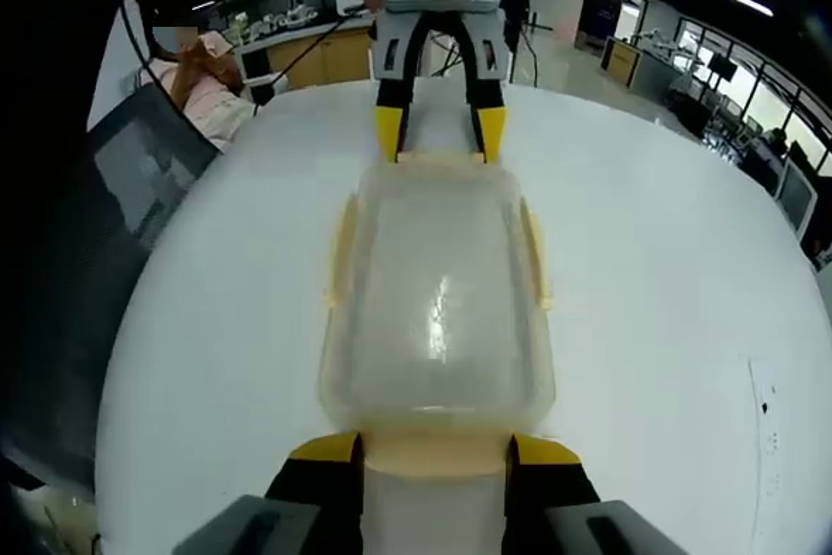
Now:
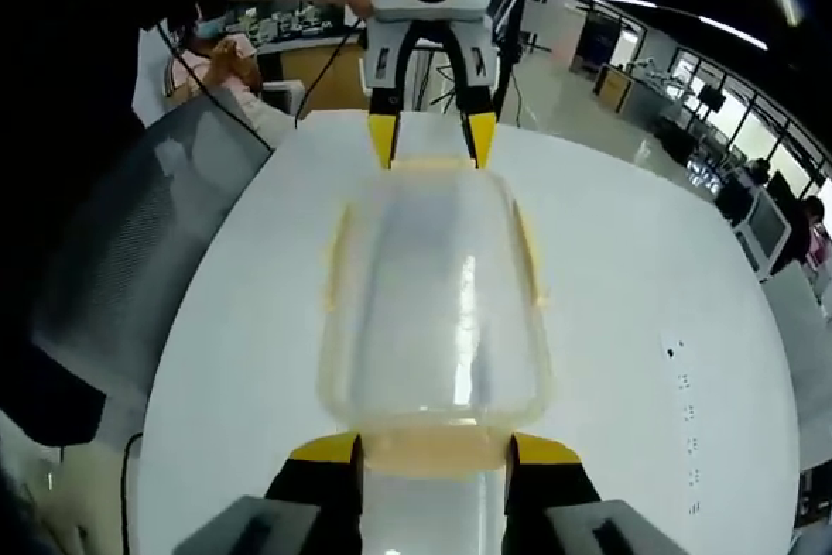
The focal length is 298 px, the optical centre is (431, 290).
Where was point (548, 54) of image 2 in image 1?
[550, 32]
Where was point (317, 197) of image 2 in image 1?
[251, 208]
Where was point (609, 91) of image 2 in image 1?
[618, 64]
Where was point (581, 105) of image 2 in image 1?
[590, 81]
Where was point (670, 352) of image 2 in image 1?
[760, 403]
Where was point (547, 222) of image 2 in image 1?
[607, 219]
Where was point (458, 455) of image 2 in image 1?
moved
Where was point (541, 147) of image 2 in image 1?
[574, 113]
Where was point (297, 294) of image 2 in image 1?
[208, 381]
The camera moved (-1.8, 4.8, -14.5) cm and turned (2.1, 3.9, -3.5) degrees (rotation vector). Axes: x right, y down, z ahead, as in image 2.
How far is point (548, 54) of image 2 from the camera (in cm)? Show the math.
In image 1: (550, 32)
Lens distortion: too large to triangulate
Depth ≈ 455.8 cm
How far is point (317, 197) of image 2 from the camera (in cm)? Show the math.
In image 1: (251, 208)
Lens distortion: too large to triangulate
Depth ≈ 35.6 cm
